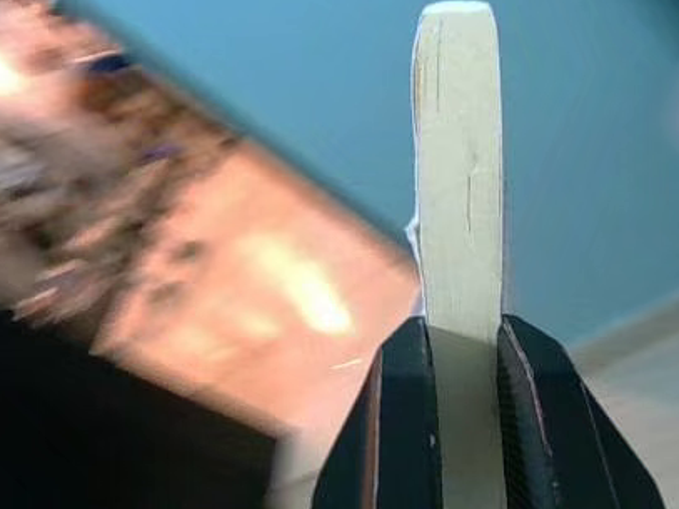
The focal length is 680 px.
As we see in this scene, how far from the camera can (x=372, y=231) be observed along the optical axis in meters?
0.880

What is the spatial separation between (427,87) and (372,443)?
0.193 ft

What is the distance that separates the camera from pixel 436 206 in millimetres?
106

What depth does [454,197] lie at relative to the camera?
10.5cm

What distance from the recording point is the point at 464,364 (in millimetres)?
102

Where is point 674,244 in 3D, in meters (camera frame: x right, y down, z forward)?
(0.417, -0.012, 0.797)

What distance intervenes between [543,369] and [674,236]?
804mm

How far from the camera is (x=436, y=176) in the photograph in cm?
10.6

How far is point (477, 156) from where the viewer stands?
0.347 ft

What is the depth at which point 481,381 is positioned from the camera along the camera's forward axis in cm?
10.2

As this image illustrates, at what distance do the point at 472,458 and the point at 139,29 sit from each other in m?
0.707

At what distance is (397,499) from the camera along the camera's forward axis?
0.224 ft

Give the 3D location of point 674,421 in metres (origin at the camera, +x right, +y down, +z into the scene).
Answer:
(0.470, 0.235, 0.899)

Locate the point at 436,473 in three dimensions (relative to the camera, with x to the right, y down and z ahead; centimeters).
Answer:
(1.0, 2.3, 7.1)

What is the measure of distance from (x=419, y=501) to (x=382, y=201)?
30.68 inches

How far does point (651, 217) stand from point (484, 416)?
765 millimetres

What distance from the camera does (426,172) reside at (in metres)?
0.107

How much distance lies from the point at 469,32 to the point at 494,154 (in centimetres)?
2.0
